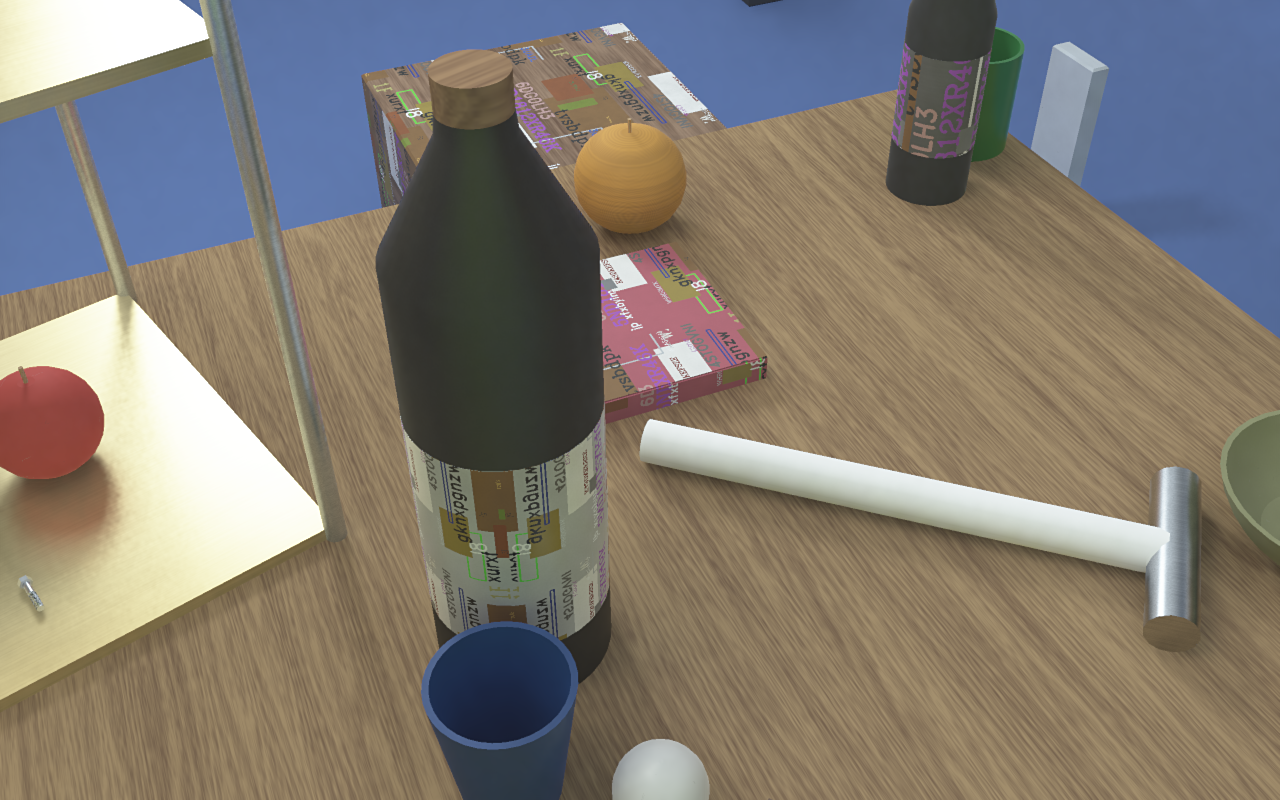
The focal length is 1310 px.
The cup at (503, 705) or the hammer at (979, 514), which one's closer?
The cup.

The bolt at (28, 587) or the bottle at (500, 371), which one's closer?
The bottle.

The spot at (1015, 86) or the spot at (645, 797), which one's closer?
The spot at (645, 797).

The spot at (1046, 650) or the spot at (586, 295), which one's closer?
The spot at (586, 295).

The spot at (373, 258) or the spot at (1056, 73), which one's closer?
The spot at (373, 258).

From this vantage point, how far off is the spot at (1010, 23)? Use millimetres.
~3229 millimeters.

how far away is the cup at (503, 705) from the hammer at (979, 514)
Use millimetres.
~275 millimeters.

